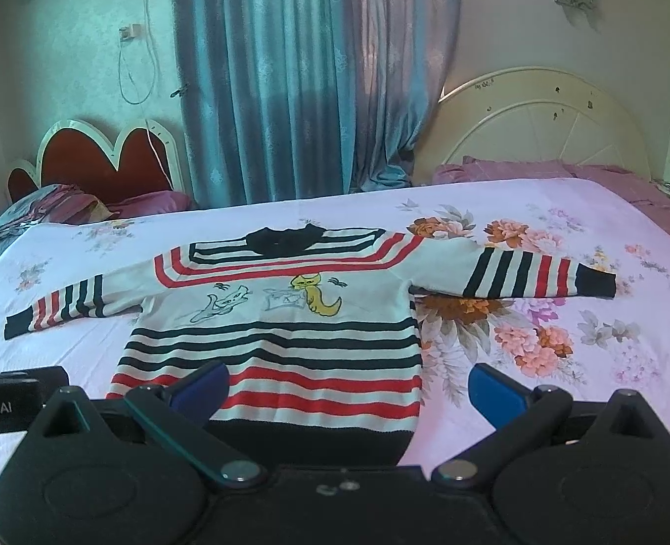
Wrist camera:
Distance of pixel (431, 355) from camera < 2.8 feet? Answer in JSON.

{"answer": true}

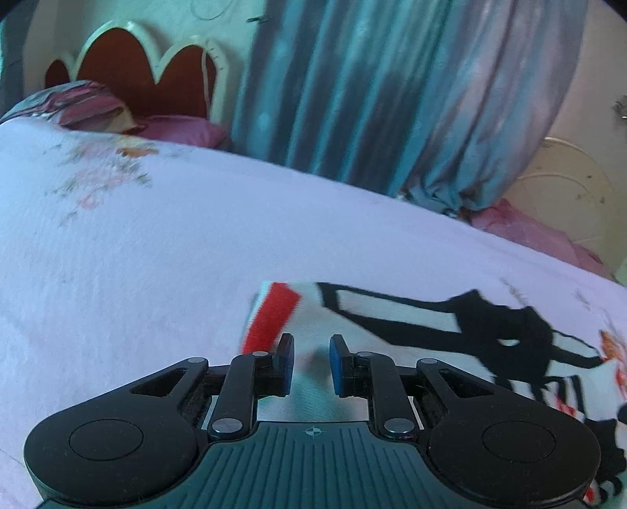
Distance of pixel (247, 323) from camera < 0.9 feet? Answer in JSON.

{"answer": true}

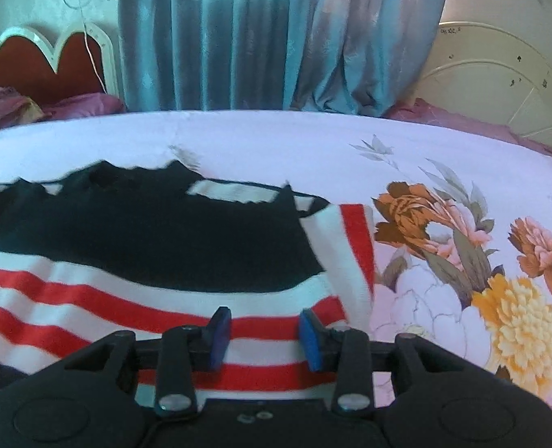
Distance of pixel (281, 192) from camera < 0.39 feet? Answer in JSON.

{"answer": false}

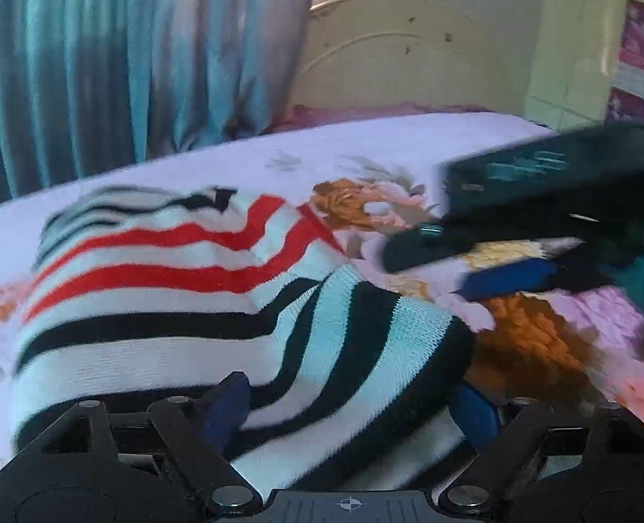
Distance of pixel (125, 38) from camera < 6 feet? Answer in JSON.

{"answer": true}

